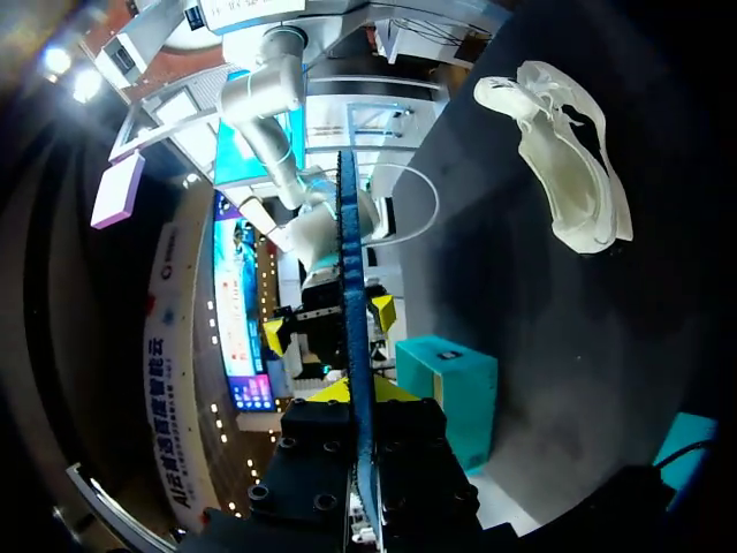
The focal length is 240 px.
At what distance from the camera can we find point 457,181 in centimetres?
54.6

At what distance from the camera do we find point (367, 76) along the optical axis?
147.7 centimetres

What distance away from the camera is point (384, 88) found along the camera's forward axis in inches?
64.01

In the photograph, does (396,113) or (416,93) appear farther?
(396,113)

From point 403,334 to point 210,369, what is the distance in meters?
4.925

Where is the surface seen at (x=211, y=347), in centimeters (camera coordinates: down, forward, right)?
(161.3, 501.4, -384.4)

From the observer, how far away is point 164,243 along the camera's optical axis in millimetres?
3952

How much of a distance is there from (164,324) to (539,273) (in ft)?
18.845

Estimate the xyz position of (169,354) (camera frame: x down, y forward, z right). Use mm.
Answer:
(1480, 3641, -4040)

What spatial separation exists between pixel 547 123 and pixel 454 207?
382mm

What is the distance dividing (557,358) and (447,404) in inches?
9.18

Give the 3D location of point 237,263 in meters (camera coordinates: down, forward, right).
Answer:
(-0.487, 5.631, -3.296)

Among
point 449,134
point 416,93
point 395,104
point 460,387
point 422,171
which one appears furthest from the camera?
point 395,104

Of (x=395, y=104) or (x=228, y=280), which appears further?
(x=228, y=280)

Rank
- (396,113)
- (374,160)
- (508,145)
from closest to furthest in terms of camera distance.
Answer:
(508,145) < (396,113) < (374,160)

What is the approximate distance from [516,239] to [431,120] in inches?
84.62

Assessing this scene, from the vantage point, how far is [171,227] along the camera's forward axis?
4.026 meters

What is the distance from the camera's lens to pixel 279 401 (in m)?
5.854

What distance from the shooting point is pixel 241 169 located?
4.491 ft

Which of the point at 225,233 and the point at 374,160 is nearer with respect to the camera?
the point at 374,160

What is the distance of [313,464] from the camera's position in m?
0.056

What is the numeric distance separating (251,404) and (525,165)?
23.947 ft

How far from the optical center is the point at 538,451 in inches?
11.20
